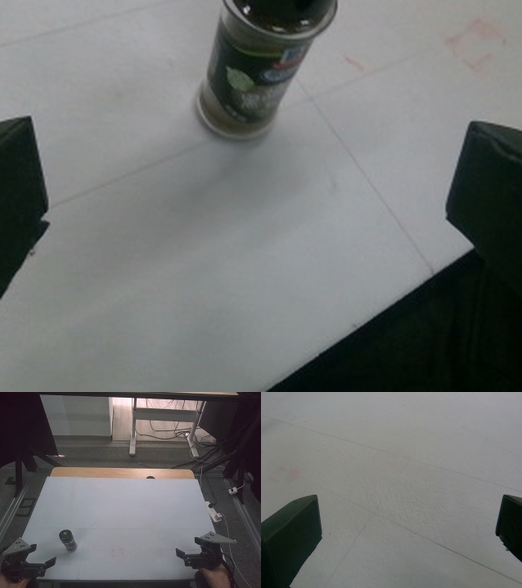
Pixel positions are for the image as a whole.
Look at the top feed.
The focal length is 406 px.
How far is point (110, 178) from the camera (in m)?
0.18
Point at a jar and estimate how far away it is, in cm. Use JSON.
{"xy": [265, 49], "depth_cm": 14.5}
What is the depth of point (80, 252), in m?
0.17
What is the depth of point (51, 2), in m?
0.22
